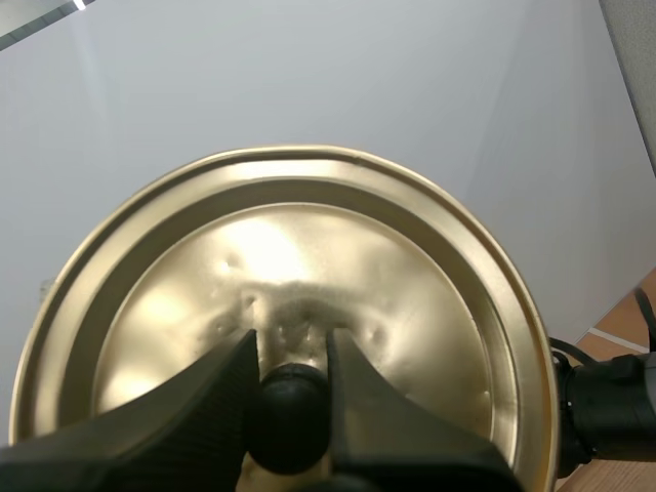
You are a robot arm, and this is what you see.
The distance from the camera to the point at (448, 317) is 0.138 meters.
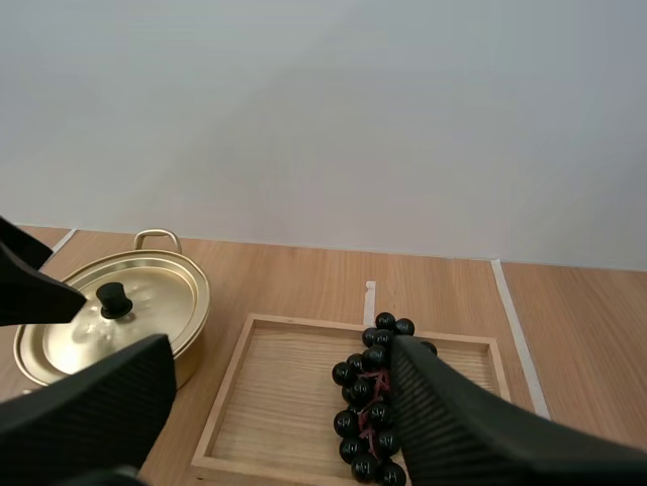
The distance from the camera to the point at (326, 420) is 0.348 meters.
